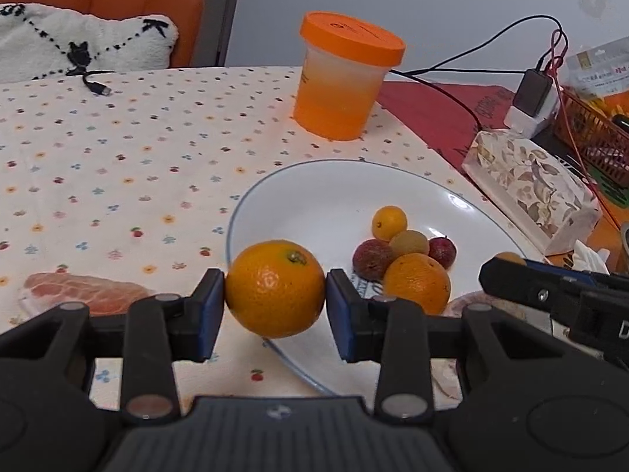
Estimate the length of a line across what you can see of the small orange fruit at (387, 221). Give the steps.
True size ≈ 2.7 cm
Edges: (372, 233), (403, 211)
Size in the image = √((403 − 372)² + (233 − 211)²) = 38 px
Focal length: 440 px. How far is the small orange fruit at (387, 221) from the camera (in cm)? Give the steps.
Depth = focal length × true size / size in the image = 440 × 2.7 / 38 = 31.3 cm
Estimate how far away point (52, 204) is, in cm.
26.7
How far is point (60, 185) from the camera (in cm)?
28.5
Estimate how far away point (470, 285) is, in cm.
27.4
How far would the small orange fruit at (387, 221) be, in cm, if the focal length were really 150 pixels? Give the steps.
Depth = focal length × true size / size in the image = 150 × 2.7 / 38 = 10.7 cm
